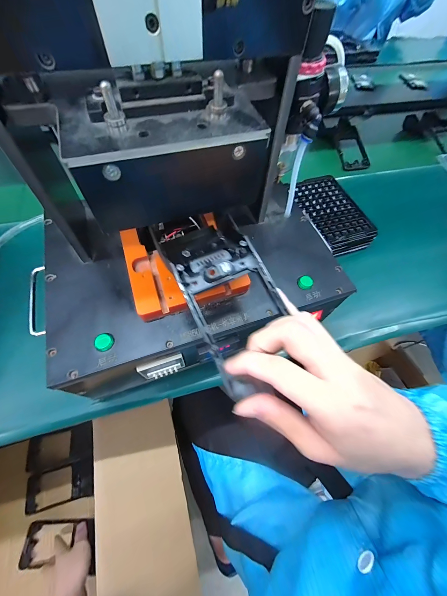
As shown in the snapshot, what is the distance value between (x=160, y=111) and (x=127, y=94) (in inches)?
0.82

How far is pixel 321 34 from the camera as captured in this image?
7.96 inches

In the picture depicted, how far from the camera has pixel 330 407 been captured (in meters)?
0.138

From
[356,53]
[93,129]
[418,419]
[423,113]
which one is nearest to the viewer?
[93,129]

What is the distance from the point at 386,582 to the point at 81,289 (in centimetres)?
39.5

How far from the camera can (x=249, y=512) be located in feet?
1.363

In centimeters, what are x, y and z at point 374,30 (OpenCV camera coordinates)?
(75.5, -133.6, 120.5)

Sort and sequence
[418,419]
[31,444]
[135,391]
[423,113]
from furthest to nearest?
[423,113] > [31,444] > [135,391] > [418,419]

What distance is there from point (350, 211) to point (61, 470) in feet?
2.754

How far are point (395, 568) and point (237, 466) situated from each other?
0.285 meters

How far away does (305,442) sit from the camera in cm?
15.7

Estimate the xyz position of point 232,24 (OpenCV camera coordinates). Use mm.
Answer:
(6, -177, 156)

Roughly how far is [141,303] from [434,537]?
12.88 inches

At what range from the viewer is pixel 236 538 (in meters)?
0.403

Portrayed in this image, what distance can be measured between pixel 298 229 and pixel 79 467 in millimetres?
707

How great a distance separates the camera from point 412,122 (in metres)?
0.688

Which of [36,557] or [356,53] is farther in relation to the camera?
[356,53]

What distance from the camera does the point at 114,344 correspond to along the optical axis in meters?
0.230

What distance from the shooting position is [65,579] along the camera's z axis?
38.9 cm

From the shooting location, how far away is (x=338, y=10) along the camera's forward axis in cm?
108.3

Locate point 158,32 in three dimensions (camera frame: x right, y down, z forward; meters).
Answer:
(-0.036, -0.146, 0.133)

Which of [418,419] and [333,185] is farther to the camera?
[333,185]

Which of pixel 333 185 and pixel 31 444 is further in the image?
pixel 31 444
